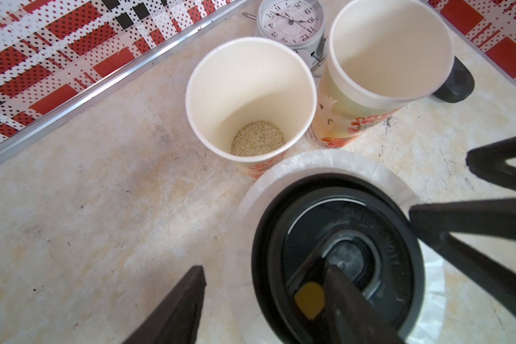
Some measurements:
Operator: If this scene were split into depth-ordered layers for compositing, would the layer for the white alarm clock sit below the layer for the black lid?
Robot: Yes
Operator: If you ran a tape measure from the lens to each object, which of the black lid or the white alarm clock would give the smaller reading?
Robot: The black lid
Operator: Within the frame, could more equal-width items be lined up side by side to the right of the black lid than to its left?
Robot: No
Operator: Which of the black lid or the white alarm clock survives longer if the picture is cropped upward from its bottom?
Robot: The white alarm clock
